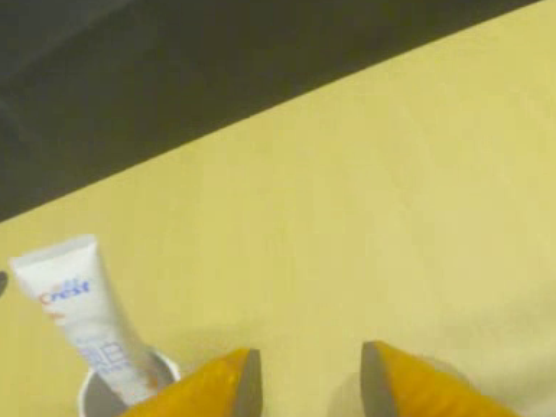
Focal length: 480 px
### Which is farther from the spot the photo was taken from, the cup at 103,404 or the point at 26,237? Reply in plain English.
The point at 26,237 is the farther one.

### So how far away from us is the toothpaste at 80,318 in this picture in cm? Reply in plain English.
Around 20.8 centimetres.

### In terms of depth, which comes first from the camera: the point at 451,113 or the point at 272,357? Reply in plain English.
The closer one is the point at 272,357.

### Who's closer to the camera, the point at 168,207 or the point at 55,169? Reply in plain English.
The point at 168,207.

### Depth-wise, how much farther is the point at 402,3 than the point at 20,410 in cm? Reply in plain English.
Around 11.7 centimetres deeper.

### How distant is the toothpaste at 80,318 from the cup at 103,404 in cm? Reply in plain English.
Roughly 9.1 centimetres in a straight line.

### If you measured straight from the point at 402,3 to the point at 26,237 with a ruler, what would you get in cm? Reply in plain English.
64.9 centimetres or so.

